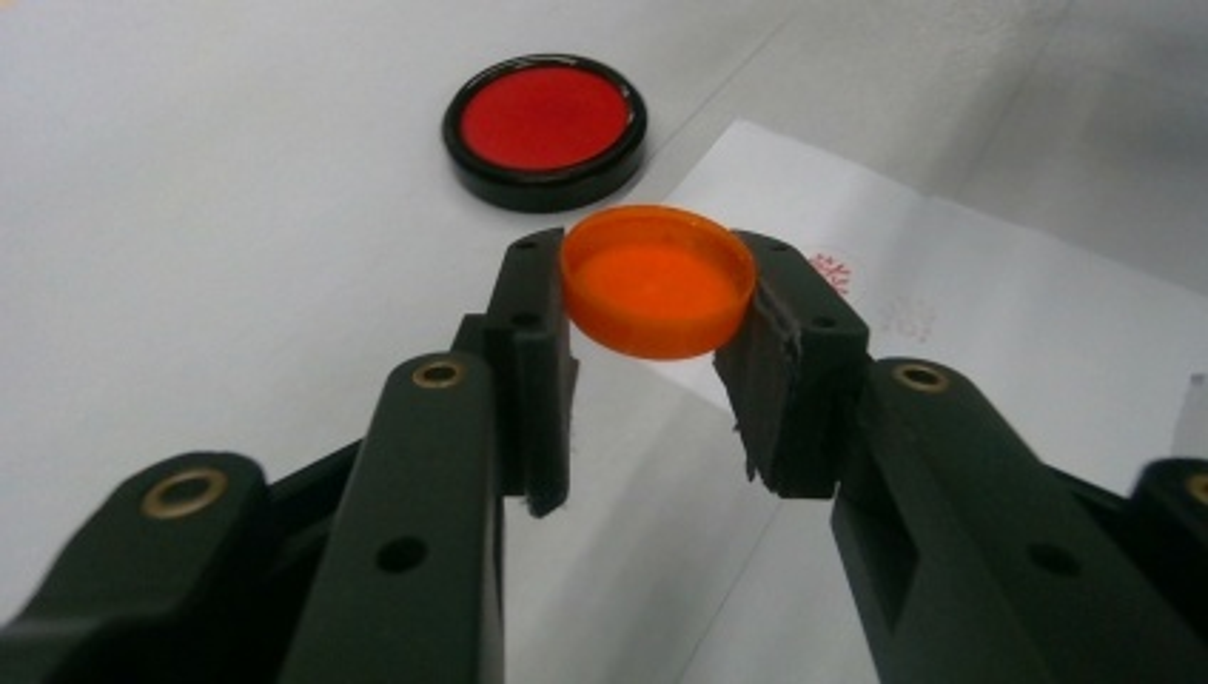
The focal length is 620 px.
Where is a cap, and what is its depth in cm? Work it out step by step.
Pixel: (659, 280)
Endpoints: (565, 283), (756, 283)
Span in the image = 756 - 565 = 191 px
Real span: about 2.3 cm
Distance = focal length * real span / span in the image = 620 * 2.3 / 191 = 7.5 cm
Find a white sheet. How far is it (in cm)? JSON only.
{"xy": [981, 329], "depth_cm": 17.1}
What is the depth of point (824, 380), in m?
0.066
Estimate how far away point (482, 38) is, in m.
0.255
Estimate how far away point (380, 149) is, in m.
0.219
